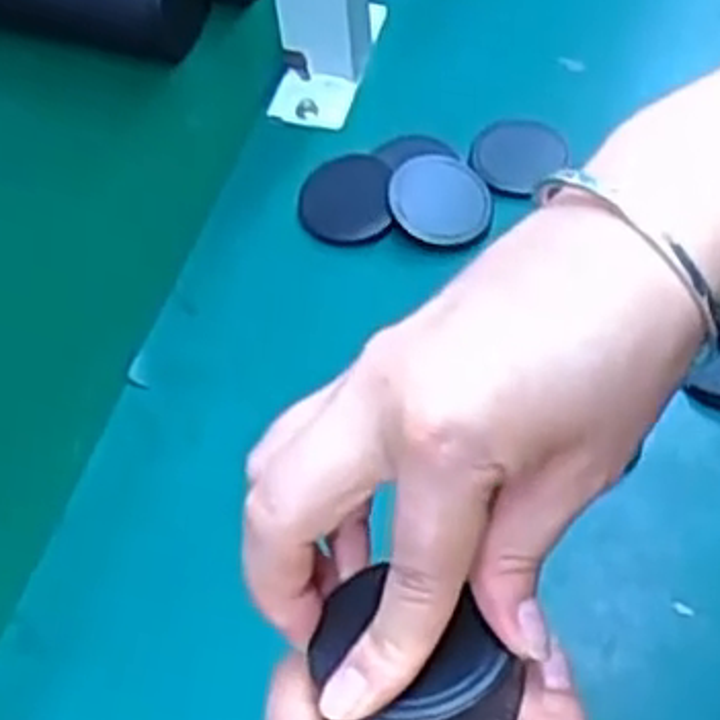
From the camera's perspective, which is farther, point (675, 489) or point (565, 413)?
point (675, 489)

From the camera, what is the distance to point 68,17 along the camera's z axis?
0.74 meters

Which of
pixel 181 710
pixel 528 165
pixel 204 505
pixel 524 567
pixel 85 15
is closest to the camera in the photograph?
pixel 524 567

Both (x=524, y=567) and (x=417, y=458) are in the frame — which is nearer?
(x=417, y=458)

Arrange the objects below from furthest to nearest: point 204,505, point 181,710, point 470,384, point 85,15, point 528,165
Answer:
1. point 85,15
2. point 528,165
3. point 204,505
4. point 181,710
5. point 470,384

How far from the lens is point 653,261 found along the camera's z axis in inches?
11.46

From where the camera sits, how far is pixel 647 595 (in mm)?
505

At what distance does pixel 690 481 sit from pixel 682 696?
0.327 ft

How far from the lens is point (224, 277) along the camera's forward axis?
24.32 inches

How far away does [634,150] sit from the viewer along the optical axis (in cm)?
31.5

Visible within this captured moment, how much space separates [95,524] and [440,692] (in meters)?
0.28

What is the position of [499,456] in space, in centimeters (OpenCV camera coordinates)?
(3.1, 2.1, 28.2)

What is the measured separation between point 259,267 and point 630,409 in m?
0.35

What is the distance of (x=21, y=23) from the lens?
2.475 feet

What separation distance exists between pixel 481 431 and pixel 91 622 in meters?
0.30

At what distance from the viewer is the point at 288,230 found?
0.64m

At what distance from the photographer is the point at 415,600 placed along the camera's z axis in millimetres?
297

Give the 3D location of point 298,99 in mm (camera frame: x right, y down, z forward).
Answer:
(-31, -134, 689)

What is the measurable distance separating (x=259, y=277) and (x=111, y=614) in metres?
0.18

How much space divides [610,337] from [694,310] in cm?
2.5

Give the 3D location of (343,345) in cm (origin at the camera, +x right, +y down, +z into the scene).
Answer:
(-0.7, -0.6, 62.0)

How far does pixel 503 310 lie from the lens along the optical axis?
290mm

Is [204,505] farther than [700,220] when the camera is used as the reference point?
Yes
